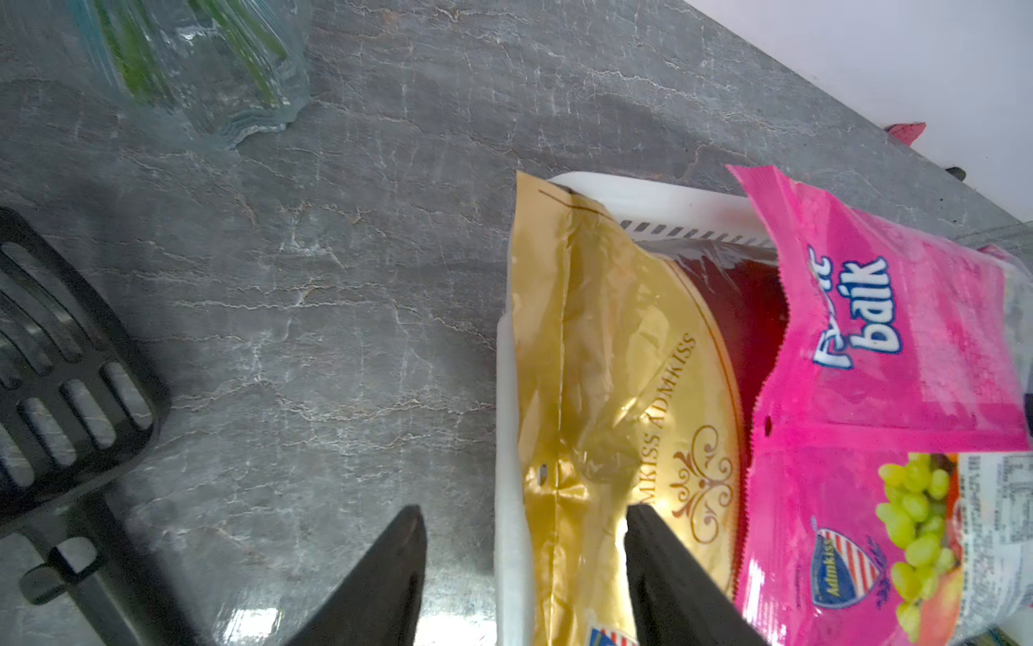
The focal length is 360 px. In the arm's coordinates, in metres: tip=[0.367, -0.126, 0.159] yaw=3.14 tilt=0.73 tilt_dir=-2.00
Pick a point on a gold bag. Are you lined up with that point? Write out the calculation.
Gold bag: pixel (625, 378)
Where the gripper would land, going straight down: (442, 445)
Error right in the image ≈ 0.050 m
Error up in the image ≈ 0.036 m
Image right, in the arm's axes = (cos(yaw), sin(yaw)) = (cos(3.14), sin(3.14)) = (-1.000, 0.002)
Image up, in the arm's axes = (-sin(yaw), cos(yaw)) = (-0.002, -1.000)
Move = error right × image right + error up × image up = 0.050 × (-1.000, 0.002) + 0.036 × (-0.002, -1.000) = (-0.050, -0.036) m
Target = tip + move = (0.367, -0.126) + (-0.050, -0.036) = (0.317, -0.162) m
Length of the move = √((-0.050)² + (-0.036)²) = 0.062 m
Lined up (within 0.02 m)? 0.062 ≥ 0.02, so no
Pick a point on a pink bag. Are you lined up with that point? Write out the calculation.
Pink bag: pixel (888, 550)
Where the gripper would land, going straight down: (442, 445)
Error right in the image ≈ 0.168 m
Error up in the image ≈ -0.032 m
Image right, in the arm's axes = (cos(yaw), sin(yaw)) = (cos(3.14), sin(3.14)) = (-1.000, 0.002)
Image up, in the arm's axes = (-sin(yaw), cos(yaw)) = (-0.002, -1.000)
Move = error right × image right + error up × image up = 0.168 × (-1.000, 0.002) + (-0.032) × (-0.002, -1.000) = (-0.168, 0.032) m
Target = tip + move = (0.367, -0.126) + (-0.168, 0.032) = (0.199, -0.094) m
Length of the move = √((-0.168)² + 0.032²) = 0.171 m
Lined up (within 0.02 m)? 0.171 ≥ 0.02, so no
